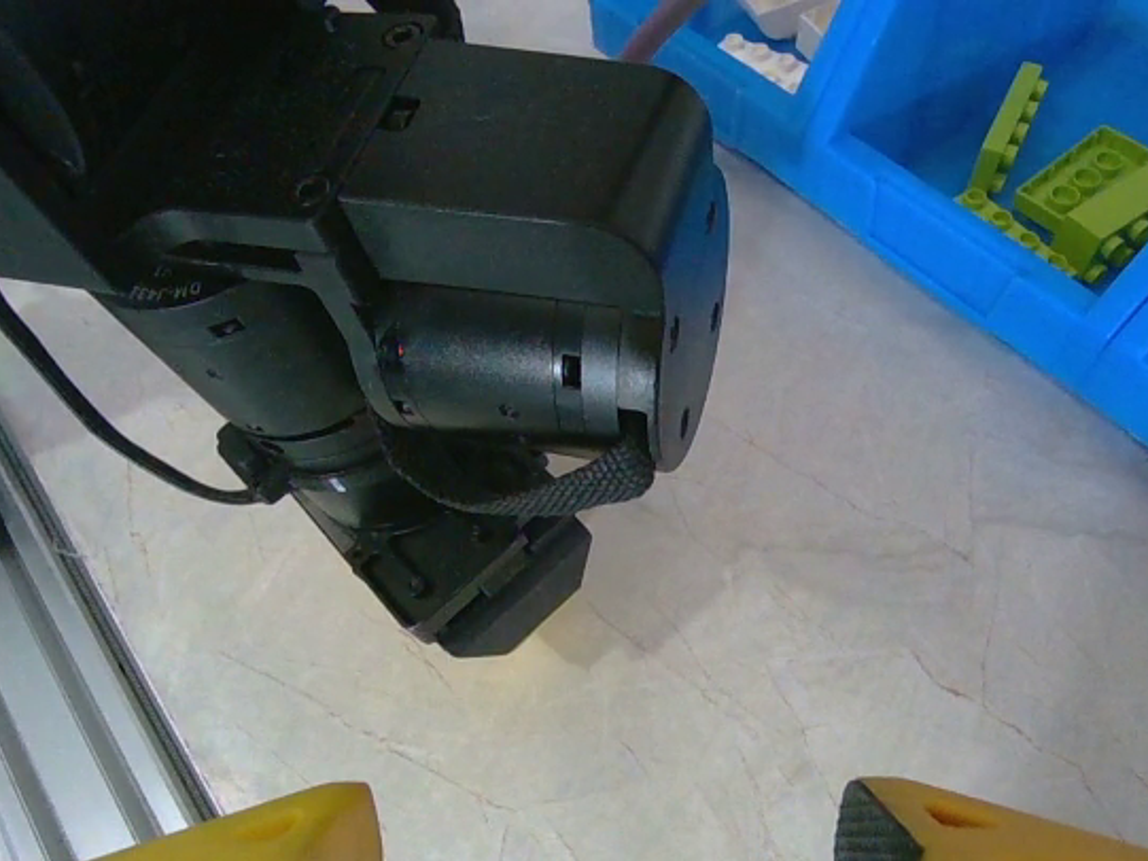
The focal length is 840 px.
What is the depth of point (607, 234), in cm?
11.8
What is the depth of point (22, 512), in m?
0.378
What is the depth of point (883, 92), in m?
0.347
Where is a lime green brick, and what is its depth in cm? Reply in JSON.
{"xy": [1112, 223], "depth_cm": 34.6}
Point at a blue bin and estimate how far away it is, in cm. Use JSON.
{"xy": [883, 128], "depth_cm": 36.6}
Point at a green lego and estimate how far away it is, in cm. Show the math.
Position in the image: (1015, 117)
Endpoints: (981, 190), (1039, 65)
Size in pixels = sqrt((1039 - 981)**2 + (190 - 65)**2) = 138 px
Actual size ~ 6.5 cm
Distance from the camera = focal length * actual size / size in pixels = 840 * 6.5 / 138 = 39.6 cm
